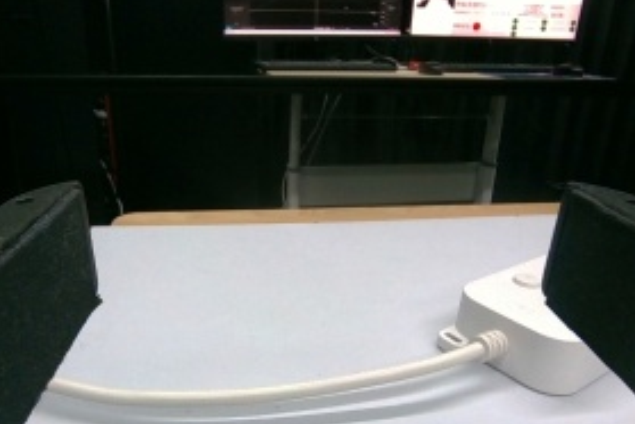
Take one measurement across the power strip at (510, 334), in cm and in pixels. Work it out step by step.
Actual size ~ 6.7 cm
Endpoints: (479, 279), (543, 393)
Apparent size = sqrt((543 - 479)**2 + (393 - 279)**2) = 131 px
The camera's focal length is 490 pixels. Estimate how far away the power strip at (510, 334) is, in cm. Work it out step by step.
Distance from the camera = focal length * actual size / apparent size = 490 * 6.7 / 131 = 25.1 cm
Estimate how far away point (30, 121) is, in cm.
132.9
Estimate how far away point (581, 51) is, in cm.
213.2
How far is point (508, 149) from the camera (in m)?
2.505
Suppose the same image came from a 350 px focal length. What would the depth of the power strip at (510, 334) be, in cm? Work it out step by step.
Distance from the camera = focal length * actual size / apparent size = 350 * 6.7 / 131 = 17.9 cm
